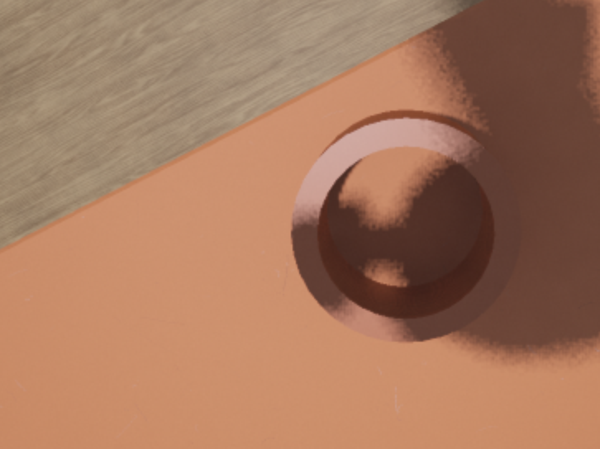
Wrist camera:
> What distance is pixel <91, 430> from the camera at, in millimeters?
about 412 millimeters
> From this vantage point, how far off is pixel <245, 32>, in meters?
about 1.284 meters
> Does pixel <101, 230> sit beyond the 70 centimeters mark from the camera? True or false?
false
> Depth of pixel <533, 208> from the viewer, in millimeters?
about 354 millimeters
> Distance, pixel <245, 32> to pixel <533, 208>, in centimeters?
about 100.1 centimeters
